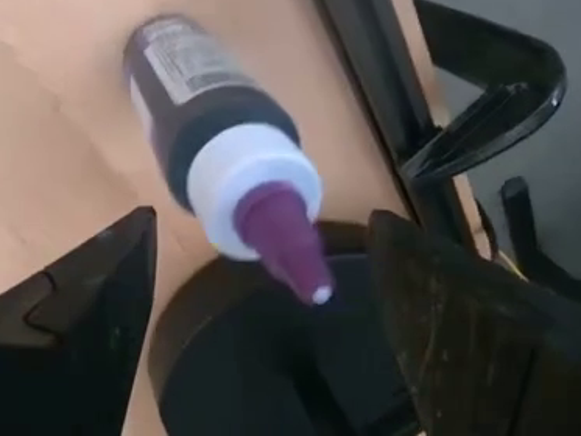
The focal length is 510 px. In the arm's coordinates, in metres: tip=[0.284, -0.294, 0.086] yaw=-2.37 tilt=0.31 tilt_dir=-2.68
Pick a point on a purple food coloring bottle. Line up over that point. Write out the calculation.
Purple food coloring bottle: at (217, 148)
Where the gripper would land: (265, 240)
Gap right in the image ≈ -0.009 m
Gap up in the image ≈ 0.020 m
Image right, in the arm's axes = (cos(yaw), sin(yaw)) = (cos(-2.37), sin(-2.37)) = (-0.717, -0.697)
Image up, in the arm's axes = (-sin(yaw), cos(yaw)) = (0.697, -0.717)
Move = gap right × image right + gap up × image up = -0.009 × (-0.717, -0.697) + 0.020 × (0.697, -0.717) = (0.020, -0.008) m
Goal = tip + move = (0.284, -0.294) + (0.020, -0.008) = (0.304, -0.302) m
Length of the move = √(0.020² + (-0.008)²) = 0.022 m
Lined up before the move (within 0.02 m)? 0.022 ≥ 0.02, so no
